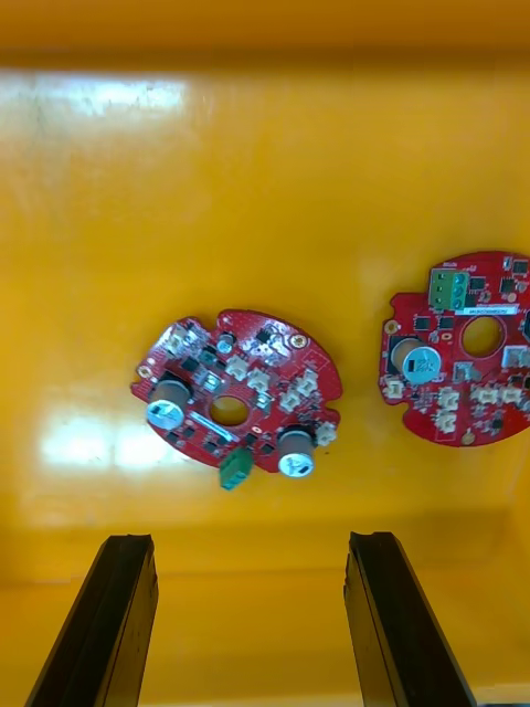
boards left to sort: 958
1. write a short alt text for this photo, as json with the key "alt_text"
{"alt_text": "two red circuit boards lying on a glossy orange-yellow surface, with two dark gripper fingers at the bottom of the view"}
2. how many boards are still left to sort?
958 boards
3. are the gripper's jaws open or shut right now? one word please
open
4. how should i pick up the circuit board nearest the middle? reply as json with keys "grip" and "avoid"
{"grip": "hold it gently by the bare outer edges", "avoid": "squeezing the tall cylindrical parts or the connectors"}
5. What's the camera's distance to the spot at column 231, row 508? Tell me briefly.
Depth: 23.7 centimetres.
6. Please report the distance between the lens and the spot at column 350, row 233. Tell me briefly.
About 17.7 centimetres.
